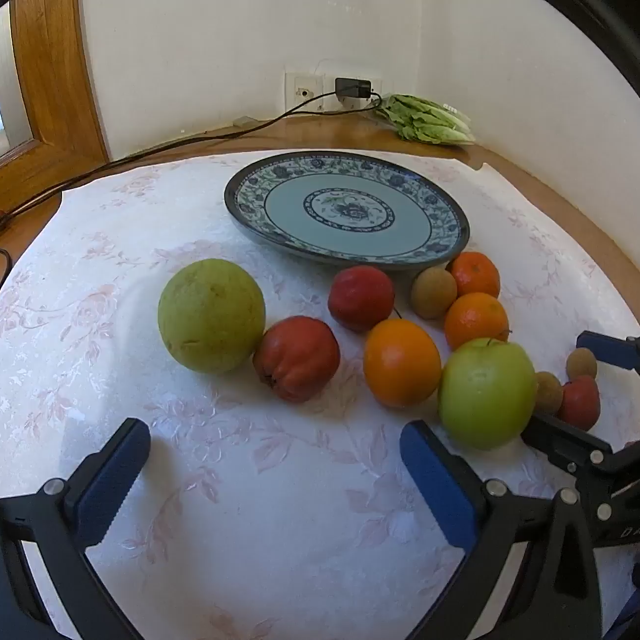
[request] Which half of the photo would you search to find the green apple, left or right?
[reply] right
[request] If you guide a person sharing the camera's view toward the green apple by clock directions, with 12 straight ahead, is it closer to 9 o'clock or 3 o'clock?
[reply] 3 o'clock
